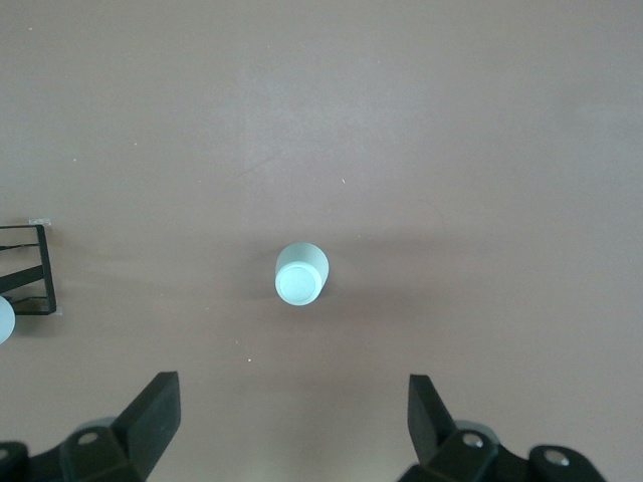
Q1. dist the spot at <486, 42> to the spot at <384, 417> in millimeters?
A1. 549 mm.

Q2. Who's closer to the camera, the spot at <486, 42> or the spot at <139, 371>?
A2. The spot at <486, 42>.

Q3. What depth does the camera see the pale mint green cup at <300, 274> at in millimeters?
A3. 463 mm.

Q4. Between the spot at <2, 124> and the spot at <509, 441>, which is at greater depth?
A4. The spot at <509, 441>.

Q5. From this vantage point, how far off is the spot at <405, 312> in millimeters?
A5. 565 mm.

Q6. Report the depth value at the spot at <68, 306>. (Unit: millimeters)
A6. 566 mm.

Q7. Could you check if the spot at <384, 417> is closer to the camera than 300 mm? Return a boolean.
A7. False

Q8. Tell me the distance between the pale mint green cup at <300, 274> and the spot at <139, 371>. (Unit: millimeters)
A8. 320 mm.

